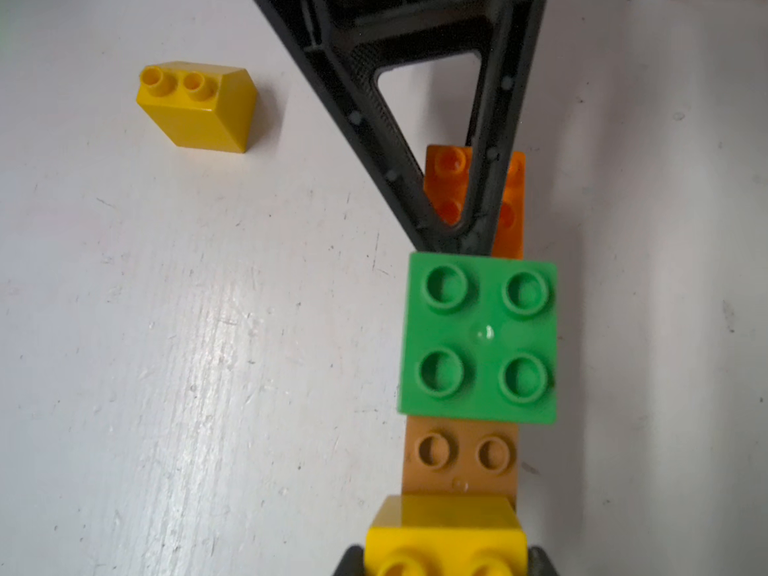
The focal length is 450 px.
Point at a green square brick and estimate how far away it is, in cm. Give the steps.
Location: (480, 326)
Endpoints: (405, 332), (556, 344)
Size in the image = sqrt((556 - 405)^2 + (344 - 332)^2) = 151 px
Physical size ≈ 3.3 cm
Distance = focal length * physical size / size in the image = 450 * 3.3 / 151 = 9.8 cm
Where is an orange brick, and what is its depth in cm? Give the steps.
Location: (458, 453)
Endpoints: (405, 456), (517, 464)
Size in the image = sqrt((517 - 405)^2 + (464 - 456)^2) = 112 px
Physical size ≈ 2.8 cm
Distance = focal length * physical size / size in the image = 450 * 2.8 / 112 = 11.2 cm
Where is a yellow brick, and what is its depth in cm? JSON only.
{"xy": [445, 546], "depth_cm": 8.6}
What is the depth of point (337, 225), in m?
0.196
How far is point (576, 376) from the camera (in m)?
0.185
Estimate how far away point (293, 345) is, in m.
0.184
